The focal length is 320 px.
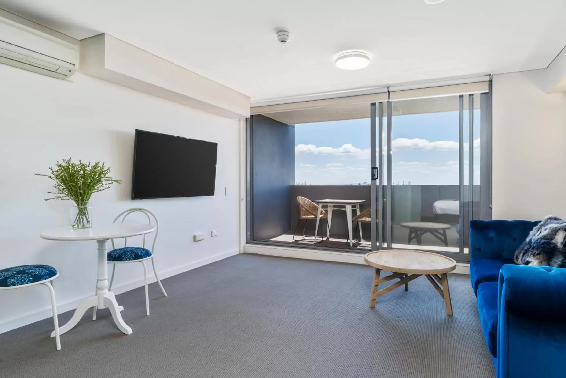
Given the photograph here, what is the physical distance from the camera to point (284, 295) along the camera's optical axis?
3.27m

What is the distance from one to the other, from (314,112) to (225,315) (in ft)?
13.6

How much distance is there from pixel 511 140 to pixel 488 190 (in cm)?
64

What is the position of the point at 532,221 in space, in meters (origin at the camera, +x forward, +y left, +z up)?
(3.06, -2.55, -0.33)

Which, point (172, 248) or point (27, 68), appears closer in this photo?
point (27, 68)

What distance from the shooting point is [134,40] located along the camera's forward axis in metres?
3.15

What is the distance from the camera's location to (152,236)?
12.6 ft

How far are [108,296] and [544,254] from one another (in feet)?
11.1

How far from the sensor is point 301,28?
280 cm

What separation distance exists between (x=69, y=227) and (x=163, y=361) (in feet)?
4.69

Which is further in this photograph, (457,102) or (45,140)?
(457,102)

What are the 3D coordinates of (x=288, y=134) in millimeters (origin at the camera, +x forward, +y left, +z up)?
(6991, -144, 1191)

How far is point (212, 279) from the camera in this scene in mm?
3885

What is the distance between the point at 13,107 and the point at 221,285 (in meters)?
2.47

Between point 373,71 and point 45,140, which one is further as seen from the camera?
point 373,71

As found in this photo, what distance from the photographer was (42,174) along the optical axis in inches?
114

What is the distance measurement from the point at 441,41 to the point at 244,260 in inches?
149

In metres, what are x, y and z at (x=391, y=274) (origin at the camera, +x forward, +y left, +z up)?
(3.15, -1.13, -0.88)

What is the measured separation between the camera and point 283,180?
6.79 meters

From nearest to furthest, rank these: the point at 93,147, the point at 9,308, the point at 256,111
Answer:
the point at 9,308 < the point at 93,147 < the point at 256,111

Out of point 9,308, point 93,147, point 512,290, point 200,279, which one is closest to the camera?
point 512,290

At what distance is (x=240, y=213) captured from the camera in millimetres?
5433

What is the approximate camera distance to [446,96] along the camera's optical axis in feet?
13.4
